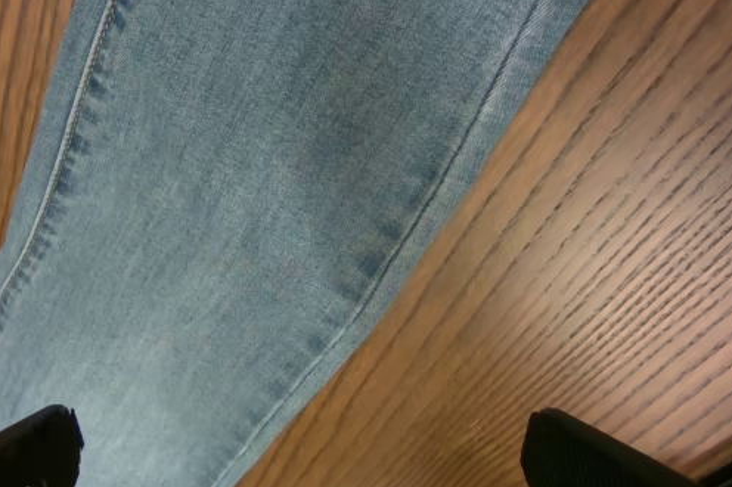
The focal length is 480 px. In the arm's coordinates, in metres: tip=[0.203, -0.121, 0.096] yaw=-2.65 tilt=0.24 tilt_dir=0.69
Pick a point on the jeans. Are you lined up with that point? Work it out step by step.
Jeans: at (270, 129)
Where the gripper would land: (366, 227)
Error right in the picture ~ -0.038 m
Error up in the picture ~ 0.035 m
Picture right, in the arm's axes = (cos(yaw), sin(yaw)) = (cos(-2.65), sin(-2.65)) = (-0.882, -0.472)
Picture up, in the arm's axes = (-sin(yaw), cos(yaw)) = (0.472, -0.882)
Move = error right * picture right + error up * picture up = -0.038 * (-0.882, -0.472) + 0.035 * (0.472, -0.882) = (0.050, -0.013) m
Goal = tip + move = (0.203, -0.121) + (0.050, -0.013) = (0.253, -0.134) m
Length of the move = sqrt(0.050**2 + (-0.013)**2) = 0.052 m
Lined up (within 0.02 m)? 0.052 >= 0.02, so no
